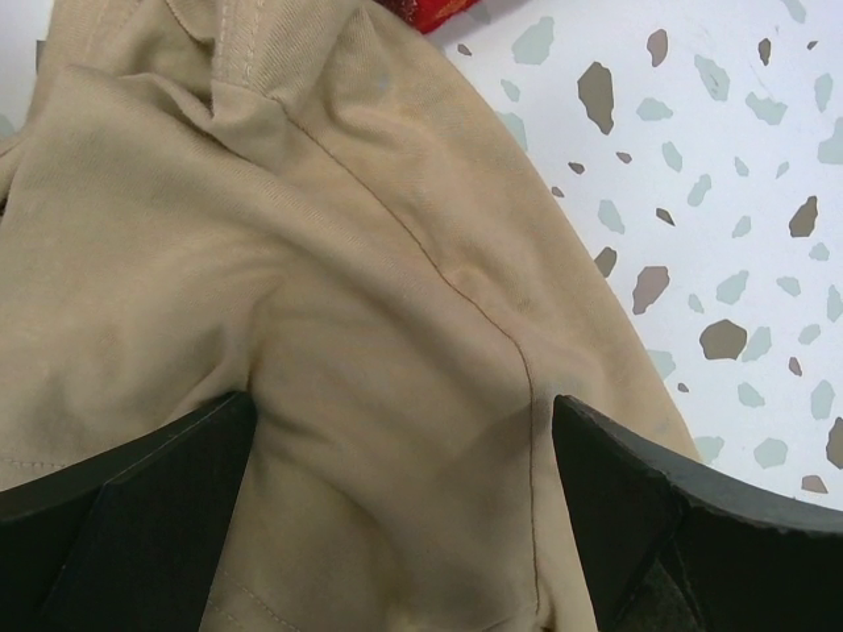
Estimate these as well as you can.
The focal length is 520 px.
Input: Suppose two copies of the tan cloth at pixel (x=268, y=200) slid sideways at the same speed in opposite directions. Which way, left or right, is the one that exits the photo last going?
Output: right
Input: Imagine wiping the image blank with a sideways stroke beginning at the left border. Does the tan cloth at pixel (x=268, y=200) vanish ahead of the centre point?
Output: yes
